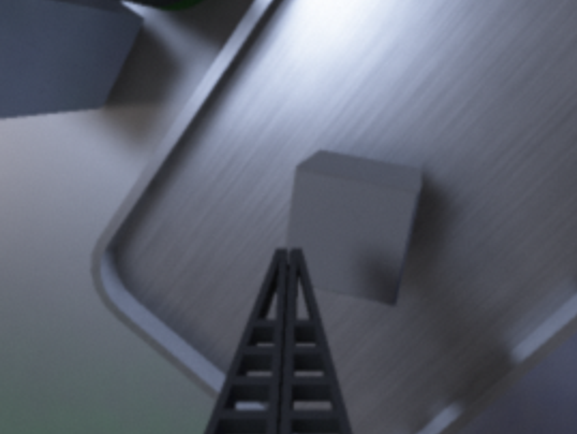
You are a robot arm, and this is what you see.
Prompt: At what distance from the camera does the tray located at (x=472, y=82) appear? [inches] No need to be exact.
Response: 8

Prompt: Estimate, in the real 3D scene, the distance from the surface at (x=187, y=76) to the tray located at (x=472, y=82). [inches] No need to be exact.
Response: 5

Prompt: Judging from the image, how far is the cube located at (x=354, y=222) from the surface at (x=496, y=239)? [inches] No need to be exact.
Response: 3

Prompt: What distance separates the cube located at (x=354, y=222) from the camera? [inches] No need to be exact.
Response: 7

Prompt: is the surface at (x=106, y=316) closer than 5 in to the camera
Response: no

Prompt: In terms of distance from the camera, does the surface at (x=187, y=76) exceed the surface at (x=164, y=379)?
Response: no

